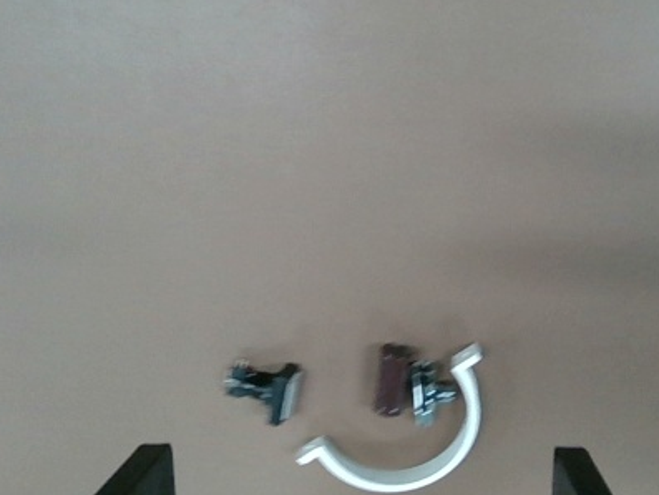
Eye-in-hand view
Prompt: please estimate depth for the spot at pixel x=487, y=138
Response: About 53.2 centimetres

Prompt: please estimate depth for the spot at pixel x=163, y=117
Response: About 56.0 centimetres

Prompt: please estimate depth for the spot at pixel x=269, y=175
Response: About 56.3 centimetres

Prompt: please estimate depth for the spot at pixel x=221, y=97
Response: About 55.0 centimetres

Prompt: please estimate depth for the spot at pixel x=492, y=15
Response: About 50.5 centimetres

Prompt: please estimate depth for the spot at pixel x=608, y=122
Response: About 51.6 centimetres

